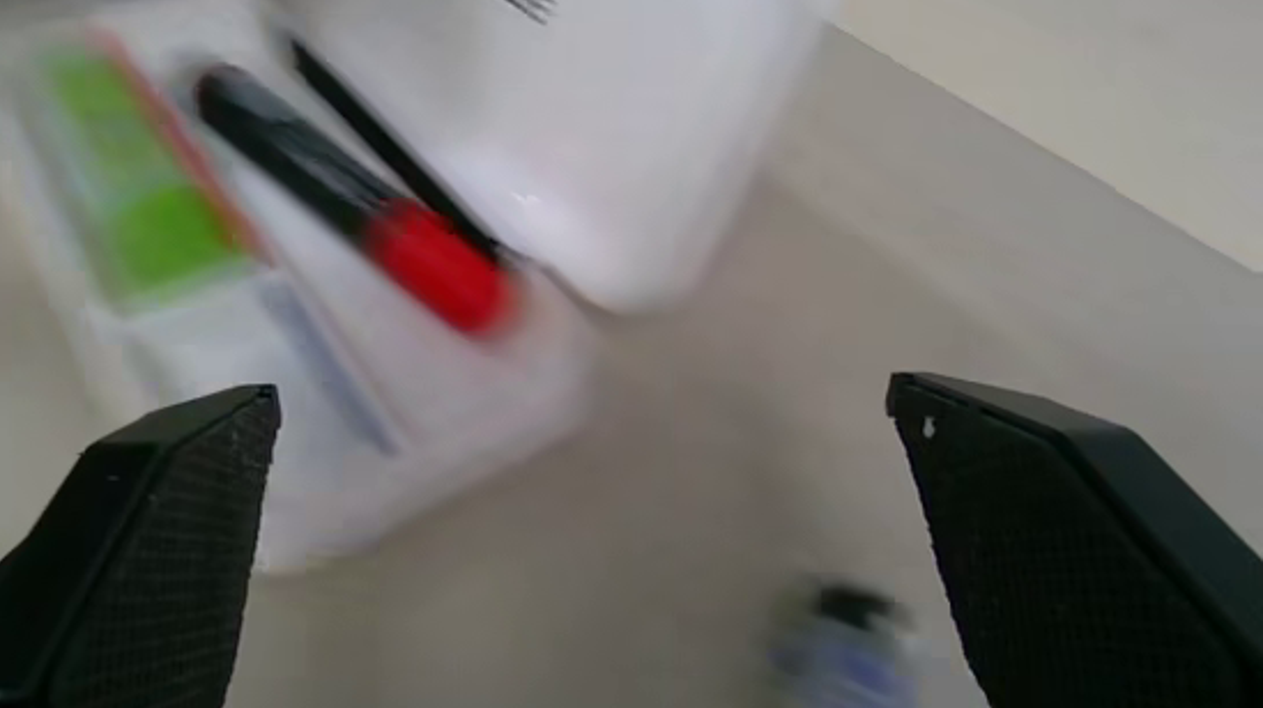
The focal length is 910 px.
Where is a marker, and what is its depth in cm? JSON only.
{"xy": [392, 228], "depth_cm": 20.3}
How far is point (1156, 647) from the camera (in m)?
0.06
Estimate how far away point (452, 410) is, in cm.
18.5
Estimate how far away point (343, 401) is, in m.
0.18
